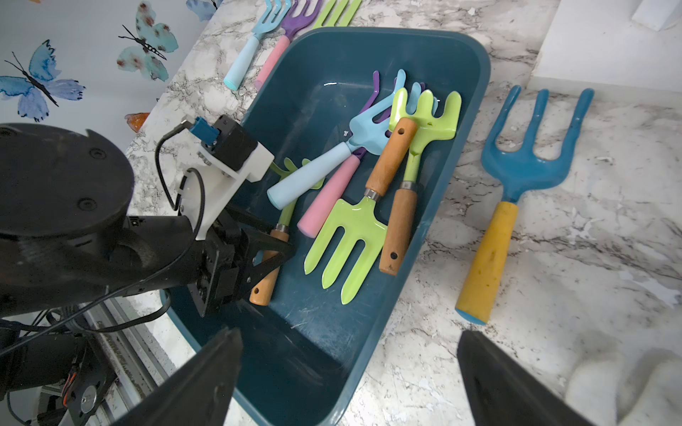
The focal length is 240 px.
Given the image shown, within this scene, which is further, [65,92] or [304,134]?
[65,92]

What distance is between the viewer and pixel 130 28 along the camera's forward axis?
20.19 inches

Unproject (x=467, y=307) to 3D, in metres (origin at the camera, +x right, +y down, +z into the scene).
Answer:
(0.101, 0.073, 0.193)

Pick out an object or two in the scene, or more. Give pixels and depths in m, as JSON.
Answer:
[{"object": "storage box", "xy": [476, 93], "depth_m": 0.197}]

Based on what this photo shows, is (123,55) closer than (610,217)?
No

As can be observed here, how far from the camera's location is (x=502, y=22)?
0.288 m

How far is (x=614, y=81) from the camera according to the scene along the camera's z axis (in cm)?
21.3

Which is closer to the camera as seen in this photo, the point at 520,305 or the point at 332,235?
the point at 520,305

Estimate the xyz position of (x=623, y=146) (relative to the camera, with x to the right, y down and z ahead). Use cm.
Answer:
(24.6, -5.3, 20.8)

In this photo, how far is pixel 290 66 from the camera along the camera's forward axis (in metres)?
0.303

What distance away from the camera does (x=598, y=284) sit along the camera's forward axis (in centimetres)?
18.7

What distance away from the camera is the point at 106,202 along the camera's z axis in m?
0.140

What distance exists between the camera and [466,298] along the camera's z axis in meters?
0.196

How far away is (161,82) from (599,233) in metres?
0.824

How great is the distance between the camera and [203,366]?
0.245 feet

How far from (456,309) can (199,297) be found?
22.0cm

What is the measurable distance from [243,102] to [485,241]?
423 mm

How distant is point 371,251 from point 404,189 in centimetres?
6.7
